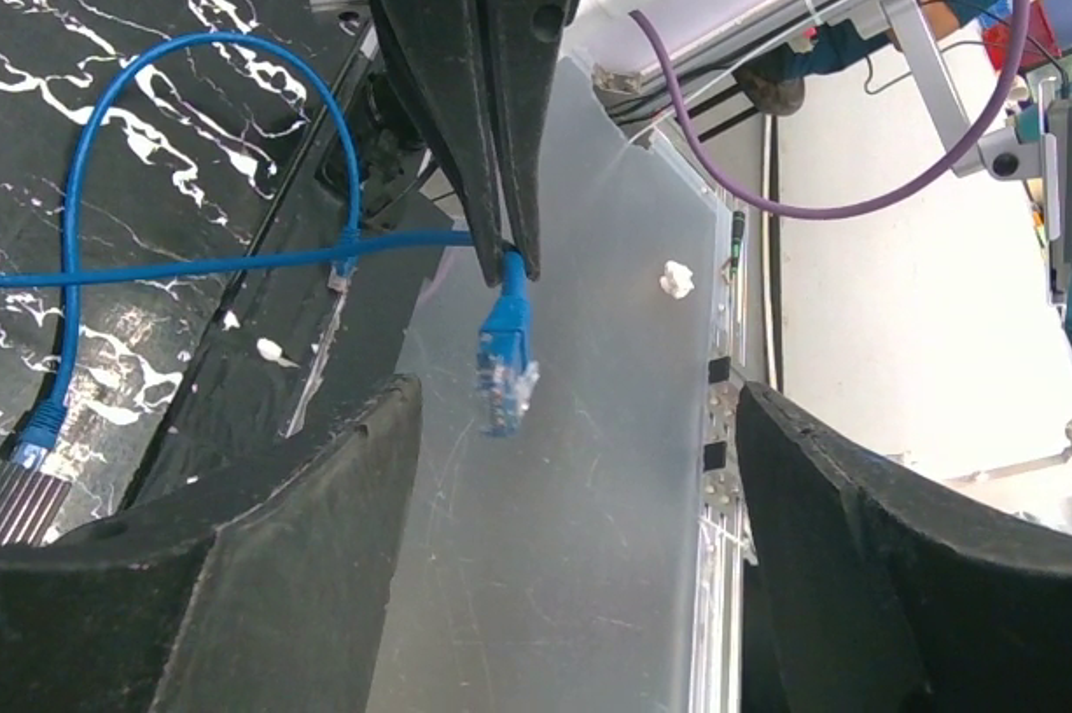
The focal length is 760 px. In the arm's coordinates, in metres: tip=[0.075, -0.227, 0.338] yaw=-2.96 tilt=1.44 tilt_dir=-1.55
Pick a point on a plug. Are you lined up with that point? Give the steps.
Plug: pixel (506, 364)
Spot straight below the gripper: (3, 557)
Error right in the image ≈ -0.009 m (measured in the arm's xy plane; from this camera angle, the point appears right of the landing spot)
Error up in the image ≈ 0.005 m
Image right, in the arm's axes = (cos(yaw), sin(yaw)) = (cos(-2.96), sin(-2.96)) = (-0.984, -0.181)
Image up, in the arm's axes = (-sin(yaw), cos(yaw)) = (0.181, -0.984)
Move = error right × image right + error up × image up = -0.009 × (-0.984, -0.181) + 0.005 × (0.181, -0.984) = (0.010, -0.003) m
New position = tip + move = (0.075, -0.227) + (0.010, -0.003) = (0.085, -0.230) m
Length of the move = √(0.010² + (-0.003)²) = 0.010 m
Lined up (within 0.02 m)? 0.010 < 0.02, so yes
